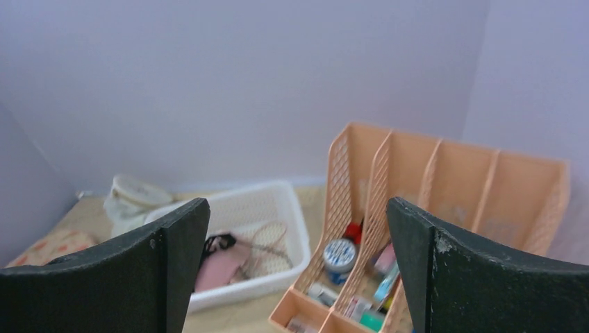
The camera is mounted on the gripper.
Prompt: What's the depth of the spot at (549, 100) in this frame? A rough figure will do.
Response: 17 inches

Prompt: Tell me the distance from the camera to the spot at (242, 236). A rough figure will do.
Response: 29 inches

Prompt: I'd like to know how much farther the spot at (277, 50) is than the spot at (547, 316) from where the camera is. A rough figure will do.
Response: 24 inches

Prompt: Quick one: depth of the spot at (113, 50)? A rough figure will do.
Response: 27 inches

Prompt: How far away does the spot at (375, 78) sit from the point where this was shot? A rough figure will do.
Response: 27 inches

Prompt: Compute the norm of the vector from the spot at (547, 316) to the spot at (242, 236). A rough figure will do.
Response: 28 inches

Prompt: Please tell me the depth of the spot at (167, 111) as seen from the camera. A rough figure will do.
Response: 30 inches

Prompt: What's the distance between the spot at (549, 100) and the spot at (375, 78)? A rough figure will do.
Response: 13 inches

